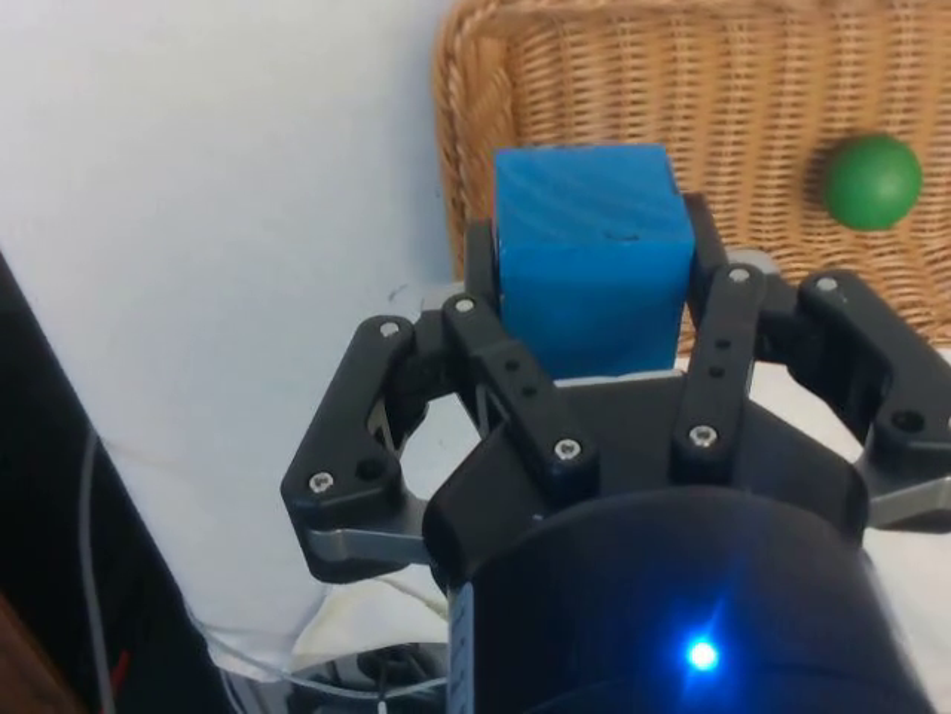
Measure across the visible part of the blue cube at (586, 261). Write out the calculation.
Real size ~ 4.1 cm
Edge pixels: (498, 264), (691, 258)
Apparent size = sqrt((691 - 498)**2 + (264 - 258)**2) = 193 px
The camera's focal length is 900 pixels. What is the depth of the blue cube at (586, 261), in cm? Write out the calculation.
Depth = focal length * real size / apparent size = 900 * 4.1 / 193 = 19.1 cm
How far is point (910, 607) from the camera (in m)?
0.684
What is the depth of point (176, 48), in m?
0.440
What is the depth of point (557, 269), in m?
0.194
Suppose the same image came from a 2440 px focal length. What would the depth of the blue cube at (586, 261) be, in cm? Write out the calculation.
Depth = focal length * real size / apparent size = 2440 * 4.1 / 193 = 51.8 cm
